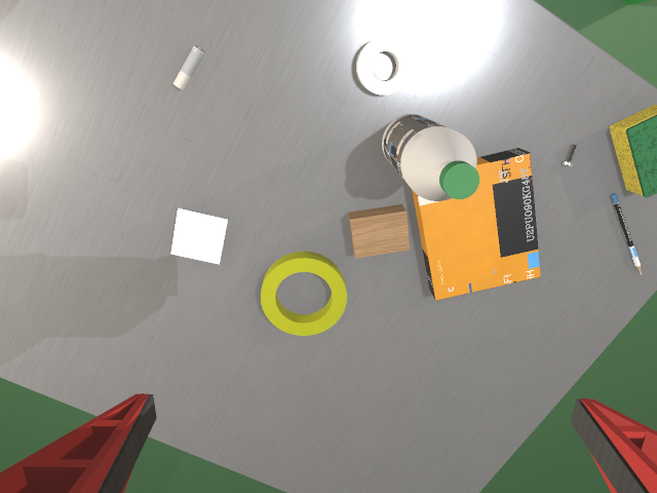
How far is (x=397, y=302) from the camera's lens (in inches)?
26.66

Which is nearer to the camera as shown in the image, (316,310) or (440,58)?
(440,58)

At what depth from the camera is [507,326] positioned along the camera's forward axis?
69.7 cm

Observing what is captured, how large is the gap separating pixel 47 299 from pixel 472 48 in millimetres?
635

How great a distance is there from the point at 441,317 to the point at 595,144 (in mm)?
301

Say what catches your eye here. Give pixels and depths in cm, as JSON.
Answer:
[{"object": "bolt", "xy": [570, 157], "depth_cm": 60.7}, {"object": "box", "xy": [482, 230], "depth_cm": 60.5}, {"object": "tile", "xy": [199, 235], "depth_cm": 62.3}, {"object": "block", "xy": [379, 230], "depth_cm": 60.5}, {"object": "bottle", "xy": [431, 158], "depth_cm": 42.5}, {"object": "battery", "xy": [189, 67], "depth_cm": 54.7}]

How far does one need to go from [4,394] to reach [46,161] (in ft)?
3.937

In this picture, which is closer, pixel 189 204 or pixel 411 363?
pixel 189 204

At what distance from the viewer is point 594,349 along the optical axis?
71.6 centimetres

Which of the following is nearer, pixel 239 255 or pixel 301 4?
pixel 301 4

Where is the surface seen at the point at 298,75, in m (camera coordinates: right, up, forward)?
(-0.036, 0.201, 0.568)

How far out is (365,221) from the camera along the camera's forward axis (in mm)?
600

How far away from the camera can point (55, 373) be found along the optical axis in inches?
27.44

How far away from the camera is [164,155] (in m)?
0.595

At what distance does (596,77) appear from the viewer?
581mm

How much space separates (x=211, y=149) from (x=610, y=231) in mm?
536

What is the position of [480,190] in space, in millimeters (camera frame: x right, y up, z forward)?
(185, 68, 587)

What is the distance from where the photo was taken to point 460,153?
42.1cm
